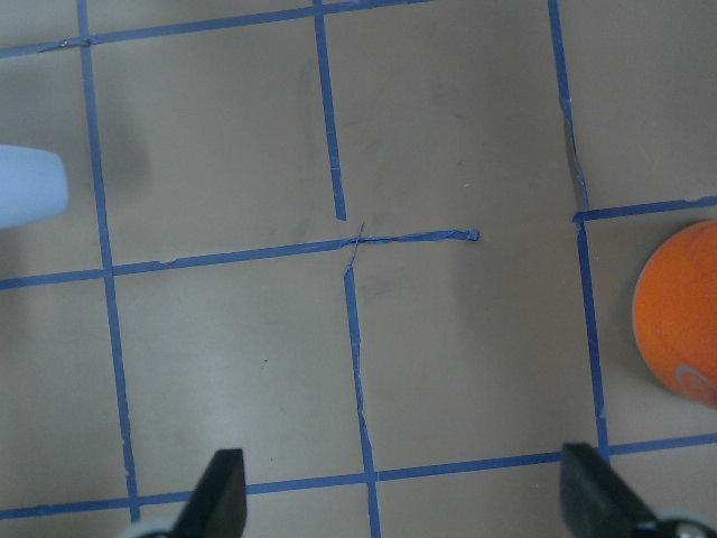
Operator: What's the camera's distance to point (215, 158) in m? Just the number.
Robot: 0.533
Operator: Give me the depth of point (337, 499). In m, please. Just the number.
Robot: 0.534
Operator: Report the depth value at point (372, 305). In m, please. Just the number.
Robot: 0.532
